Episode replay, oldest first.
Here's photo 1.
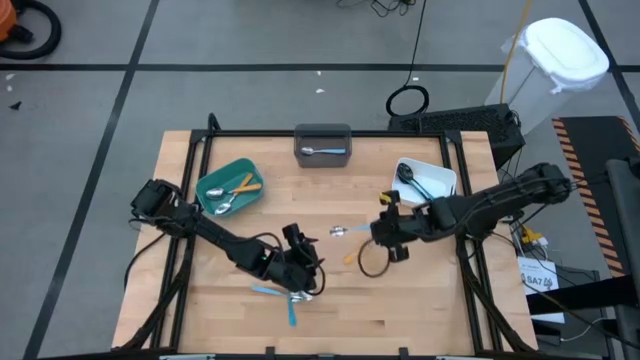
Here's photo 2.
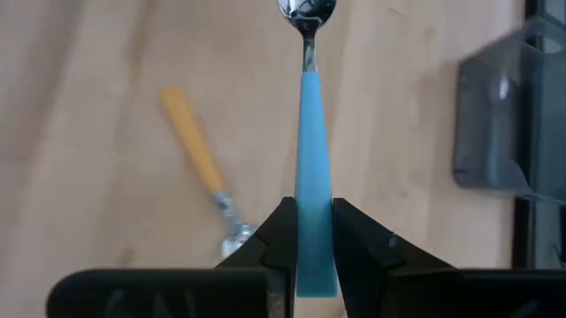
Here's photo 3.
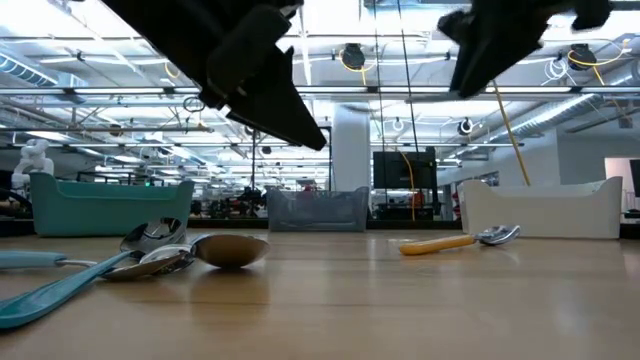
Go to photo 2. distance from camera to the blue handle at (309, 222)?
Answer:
roughly 0.099 metres
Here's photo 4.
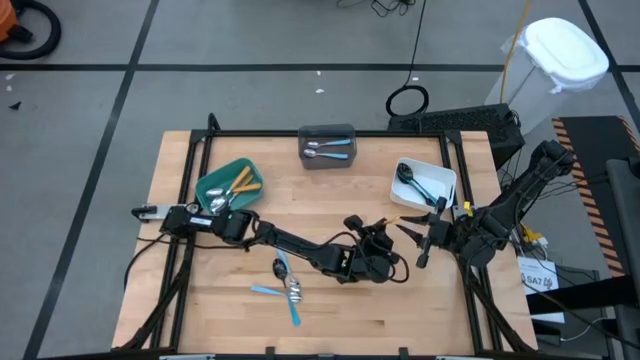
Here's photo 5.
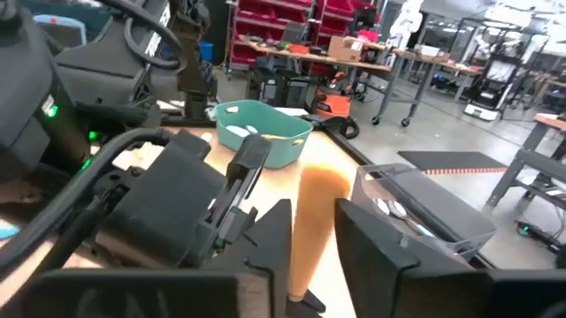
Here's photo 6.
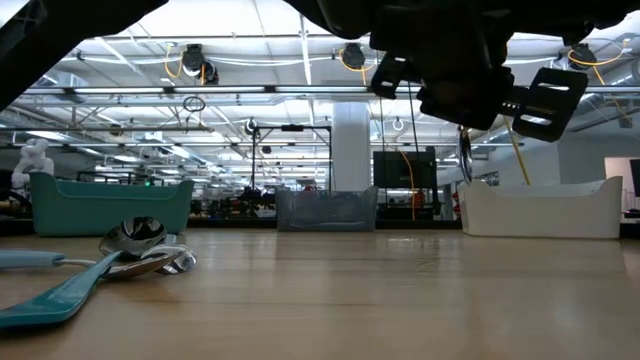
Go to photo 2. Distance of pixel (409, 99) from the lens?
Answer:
roughly 0.337 metres
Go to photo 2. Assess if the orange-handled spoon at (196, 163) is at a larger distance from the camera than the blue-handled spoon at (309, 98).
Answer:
yes
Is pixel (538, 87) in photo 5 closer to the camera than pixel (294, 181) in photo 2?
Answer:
no
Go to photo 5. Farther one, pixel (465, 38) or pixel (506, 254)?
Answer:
pixel (465, 38)
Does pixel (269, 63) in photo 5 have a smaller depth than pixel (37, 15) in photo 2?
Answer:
no
